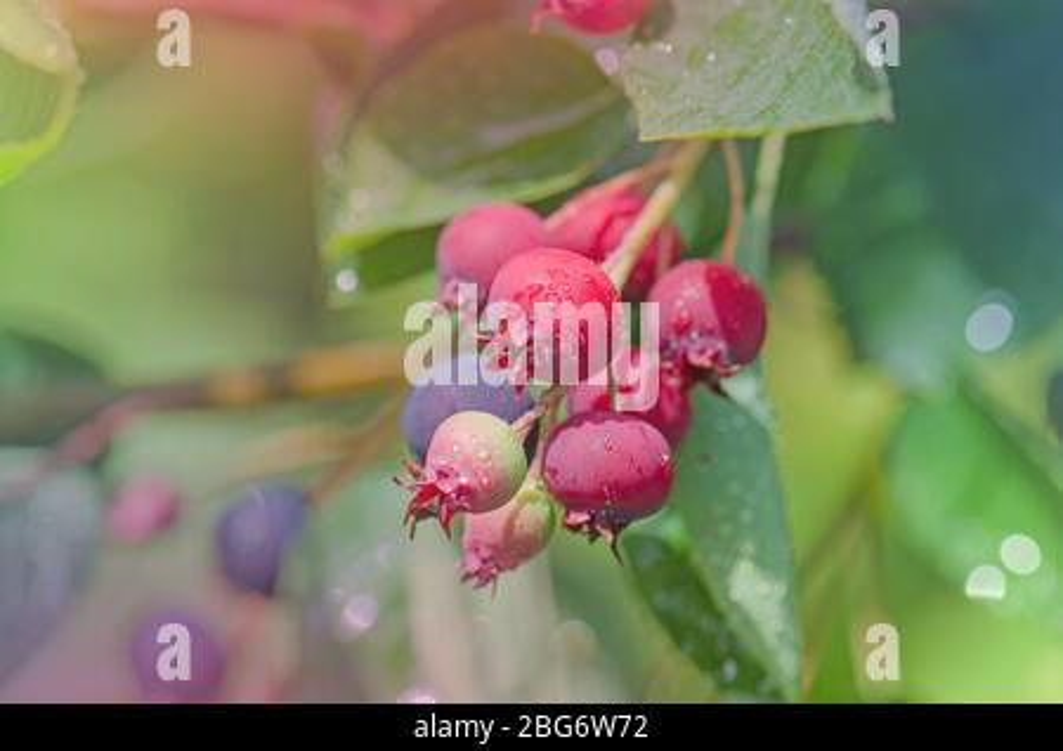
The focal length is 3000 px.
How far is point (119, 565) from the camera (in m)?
0.339
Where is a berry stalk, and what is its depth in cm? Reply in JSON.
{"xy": [655, 211], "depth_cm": 24.5}
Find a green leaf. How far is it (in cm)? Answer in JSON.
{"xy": [471, 133], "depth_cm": 27.6}
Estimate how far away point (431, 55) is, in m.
0.279
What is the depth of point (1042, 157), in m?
0.316
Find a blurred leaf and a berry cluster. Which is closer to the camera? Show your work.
Blurred leaf: at (740, 530), depth ≈ 25.6 cm
Berry cluster: at (584, 414), depth ≈ 23.1 cm
Depths: 23.1 < 25.6
Closer: berry cluster
